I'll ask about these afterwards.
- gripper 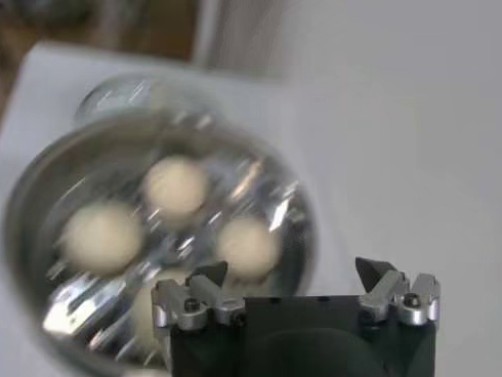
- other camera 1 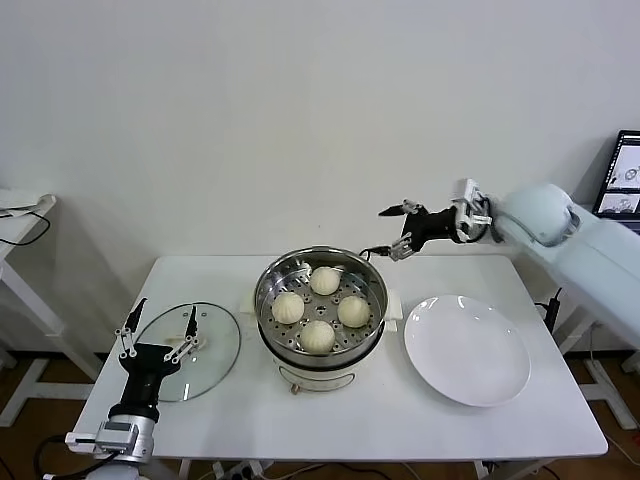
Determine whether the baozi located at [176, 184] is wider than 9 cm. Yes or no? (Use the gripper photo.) no
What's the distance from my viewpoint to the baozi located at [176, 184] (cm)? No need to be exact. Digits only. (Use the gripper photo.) 40
